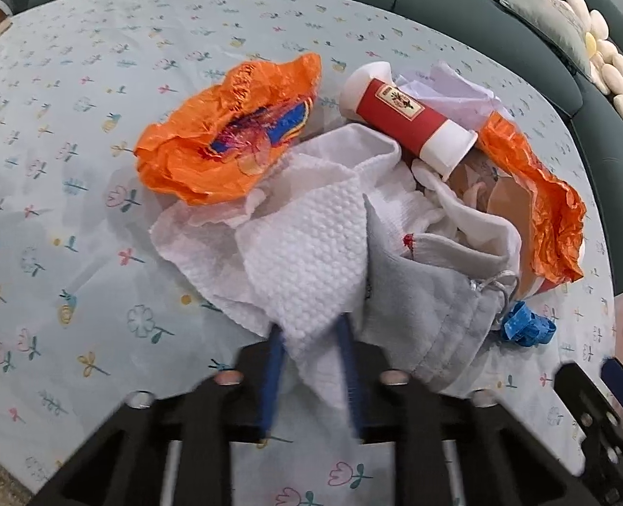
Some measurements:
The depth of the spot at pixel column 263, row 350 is 3.7 in.
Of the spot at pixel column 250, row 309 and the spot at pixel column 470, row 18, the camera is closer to the spot at pixel column 250, row 309.
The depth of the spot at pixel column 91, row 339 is 4.8 in.
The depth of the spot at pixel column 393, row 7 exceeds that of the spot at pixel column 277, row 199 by 16.3 in.
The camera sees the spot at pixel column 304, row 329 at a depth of 4.6 in.
